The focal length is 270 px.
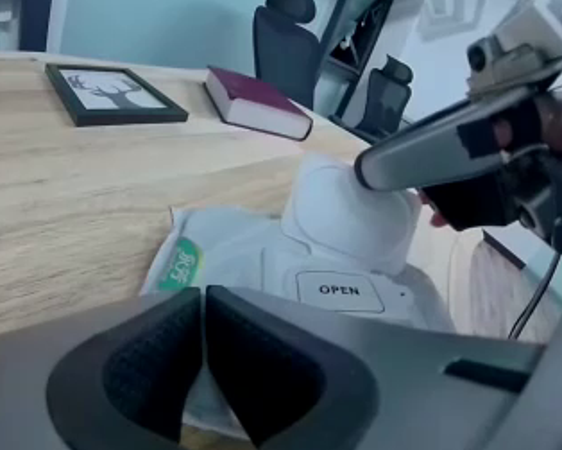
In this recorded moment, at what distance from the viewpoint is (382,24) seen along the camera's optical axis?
7.152 ft

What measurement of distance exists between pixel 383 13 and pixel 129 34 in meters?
2.493

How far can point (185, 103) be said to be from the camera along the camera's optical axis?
0.387 meters

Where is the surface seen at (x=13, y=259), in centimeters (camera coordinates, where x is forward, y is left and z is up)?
(10.5, 14.2, -2.8)

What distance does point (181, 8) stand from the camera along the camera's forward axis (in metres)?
0.757

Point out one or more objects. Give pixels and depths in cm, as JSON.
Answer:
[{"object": "white hump", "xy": [346, 219], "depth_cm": 17.2}, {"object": "pack", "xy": [251, 257], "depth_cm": 14.4}]

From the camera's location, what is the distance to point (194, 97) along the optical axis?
419 mm

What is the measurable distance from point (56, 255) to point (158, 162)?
0.458 feet

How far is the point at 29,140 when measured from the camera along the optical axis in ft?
0.536

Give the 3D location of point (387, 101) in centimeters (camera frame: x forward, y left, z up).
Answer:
(216.1, -94.8, 99.1)

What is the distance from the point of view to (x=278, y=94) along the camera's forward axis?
506 mm

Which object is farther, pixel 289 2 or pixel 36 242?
pixel 289 2

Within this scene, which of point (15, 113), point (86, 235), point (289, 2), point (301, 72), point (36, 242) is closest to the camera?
point (36, 242)

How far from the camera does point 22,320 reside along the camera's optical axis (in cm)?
9.2

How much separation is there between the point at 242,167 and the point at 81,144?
17.6 cm

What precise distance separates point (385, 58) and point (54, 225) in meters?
2.933

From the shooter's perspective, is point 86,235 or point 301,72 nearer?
point 86,235

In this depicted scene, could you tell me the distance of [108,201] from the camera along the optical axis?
0.561ft
